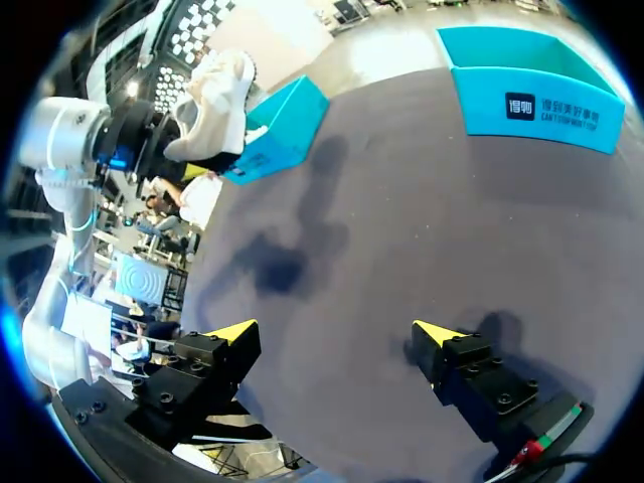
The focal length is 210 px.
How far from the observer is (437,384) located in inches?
2.92

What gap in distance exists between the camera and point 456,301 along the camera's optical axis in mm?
234

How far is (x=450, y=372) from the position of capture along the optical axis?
6.5cm

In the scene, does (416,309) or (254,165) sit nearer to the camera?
(416,309)

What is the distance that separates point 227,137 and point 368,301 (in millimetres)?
326

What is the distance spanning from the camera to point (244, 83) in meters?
0.251

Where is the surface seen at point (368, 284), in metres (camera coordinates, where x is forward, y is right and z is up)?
(0.315, 0.049, -0.056)

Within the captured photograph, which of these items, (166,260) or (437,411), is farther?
(166,260)

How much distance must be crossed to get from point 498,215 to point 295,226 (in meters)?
0.391

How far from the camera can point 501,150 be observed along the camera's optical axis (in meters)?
0.248

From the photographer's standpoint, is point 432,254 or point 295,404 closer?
point 432,254

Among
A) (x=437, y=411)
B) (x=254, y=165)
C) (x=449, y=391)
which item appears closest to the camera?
(x=449, y=391)

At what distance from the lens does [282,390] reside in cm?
32.8

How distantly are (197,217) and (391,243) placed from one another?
1463 mm

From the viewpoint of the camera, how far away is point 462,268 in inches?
9.60

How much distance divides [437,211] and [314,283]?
239 mm

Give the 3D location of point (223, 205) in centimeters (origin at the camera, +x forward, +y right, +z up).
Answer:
(78.3, -46.8, 17.3)

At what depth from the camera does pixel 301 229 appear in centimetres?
44.3

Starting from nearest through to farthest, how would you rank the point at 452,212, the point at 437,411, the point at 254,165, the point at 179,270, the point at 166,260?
the point at 437,411 < the point at 452,212 < the point at 254,165 < the point at 179,270 < the point at 166,260

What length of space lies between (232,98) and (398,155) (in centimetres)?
31.5

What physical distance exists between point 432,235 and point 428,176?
10.8cm

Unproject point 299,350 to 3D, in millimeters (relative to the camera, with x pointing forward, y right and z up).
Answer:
(341, -66, -184)

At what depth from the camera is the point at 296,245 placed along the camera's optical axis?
0.435m
